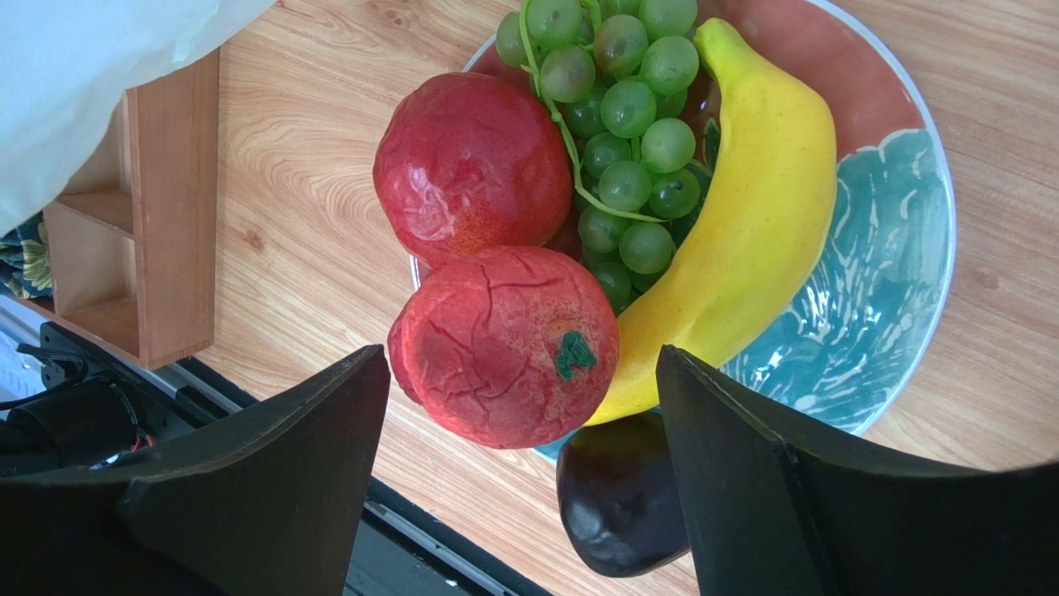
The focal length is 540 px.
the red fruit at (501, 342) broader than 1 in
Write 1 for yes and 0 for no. 1
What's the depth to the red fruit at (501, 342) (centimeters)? 13.9 cm
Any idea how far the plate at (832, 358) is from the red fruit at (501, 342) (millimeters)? 146 mm
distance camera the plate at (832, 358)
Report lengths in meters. 0.208 m
